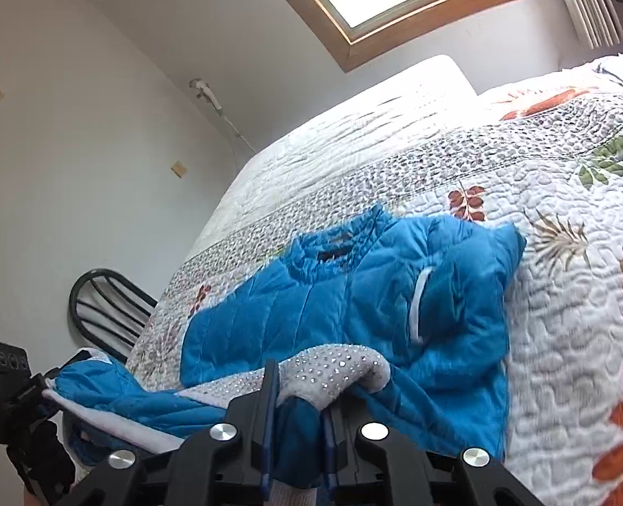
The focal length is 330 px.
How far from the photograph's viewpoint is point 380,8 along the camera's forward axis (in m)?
1.518

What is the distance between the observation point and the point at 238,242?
0.815 meters

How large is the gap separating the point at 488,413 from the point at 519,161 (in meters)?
0.360

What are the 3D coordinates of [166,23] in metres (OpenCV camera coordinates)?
(-0.898, -1.517, 1.625)

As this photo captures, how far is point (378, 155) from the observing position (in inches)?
26.70

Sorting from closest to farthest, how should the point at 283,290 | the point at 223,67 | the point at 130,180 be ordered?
the point at 283,290, the point at 130,180, the point at 223,67

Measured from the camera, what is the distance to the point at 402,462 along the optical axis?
0.201 feet

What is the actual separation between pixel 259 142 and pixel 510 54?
1.668 m

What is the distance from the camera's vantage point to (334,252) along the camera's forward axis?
1.629ft

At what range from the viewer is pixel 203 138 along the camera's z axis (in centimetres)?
204.0

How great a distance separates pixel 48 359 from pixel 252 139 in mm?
1750

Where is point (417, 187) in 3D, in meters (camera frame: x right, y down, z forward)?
(0.170, -0.107, 0.507)

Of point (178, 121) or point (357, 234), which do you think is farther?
point (178, 121)

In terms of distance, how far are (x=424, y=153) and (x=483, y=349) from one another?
0.428 m

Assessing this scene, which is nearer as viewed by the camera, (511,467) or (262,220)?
(511,467)

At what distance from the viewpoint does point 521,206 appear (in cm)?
34.8

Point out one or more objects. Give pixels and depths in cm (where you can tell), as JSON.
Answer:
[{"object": "blue quilted jacket", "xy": [350, 293], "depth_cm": 35.2}, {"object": "dark metal chair", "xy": [108, 309], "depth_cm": 125.3}, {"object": "bed", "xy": [594, 293]}]

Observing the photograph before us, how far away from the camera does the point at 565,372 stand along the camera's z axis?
196mm
